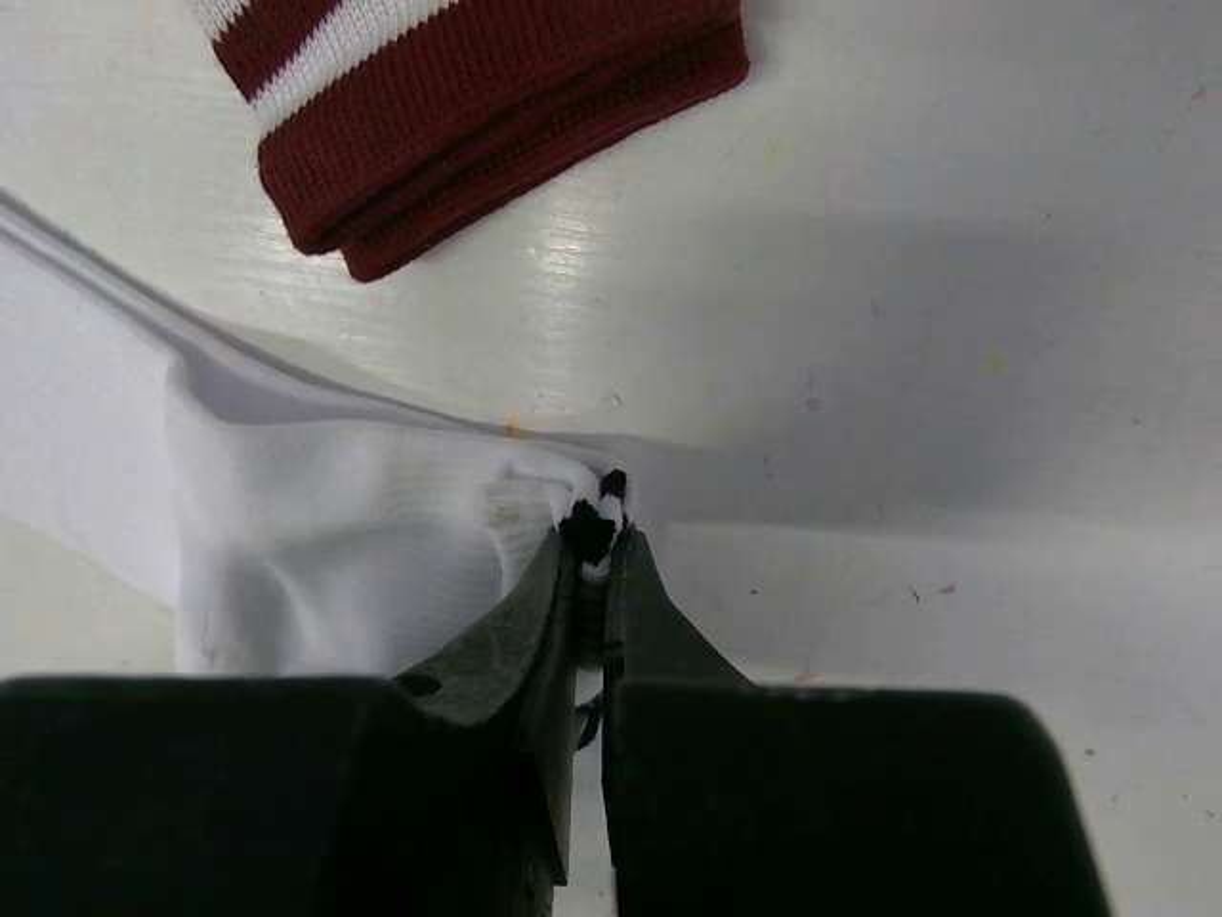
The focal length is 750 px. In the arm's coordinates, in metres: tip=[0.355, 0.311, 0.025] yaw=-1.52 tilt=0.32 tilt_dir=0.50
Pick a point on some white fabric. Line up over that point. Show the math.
White fabric: pixel (319, 526)
Going straight down, the gripper lands at: (609, 513)
Offset right in the picture ≈ -0.061 m
Offset up in the picture ≈ -0.003 m
Picture right, in the arm's axes = (cos(yaw), sin(yaw)) = (cos(-1.52), sin(-1.52)) = (0.051, -0.999)
Picture up, in the arm's axes = (-sin(yaw), cos(yaw)) = (0.999, 0.051)
Move = offset right * picture right + offset up * picture up = -0.061 * (0.051, -0.999) + (-0.003) * (0.999, 0.051) = (-0.006, 0.061) m
Target = tip + move = (0.355, 0.311) + (-0.006, 0.061) = (0.349, 0.372) m
Length of the move = sqrt((-0.006)^2 + 0.061^2) = 0.061 m
Already lined up (within 0.02 m)? 0.061 >= 0.02, so no
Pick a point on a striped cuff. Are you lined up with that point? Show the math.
Striped cuff: pixel (409, 113)
Going straight down, the gripper lands at: (609, 513)
Offset right in the picture ≈ -0.021 m
Offset up in the picture ≈ 0.082 m
Picture right, in the arm's axes = (cos(yaw), sin(yaw)) = (cos(-1.52), sin(-1.52)) = (0.051, -0.999)
Picture up, in the arm's axes = (-sin(yaw), cos(yaw)) = (0.999, 0.051)
Move = offset right * picture right + offset up * picture up = -0.021 * (0.051, -0.999) + 0.082 * (0.999, 0.051) = (0.081, 0.025) m
Target = tip + move = (0.355, 0.311) + (0.081, 0.025) = (0.436, 0.336) m
Length of the move = sqrt(0.081^2 + 0.025^2) = 0.085 m
Lined up (within 0.02 m)? 0.085 >= 0.02, so no
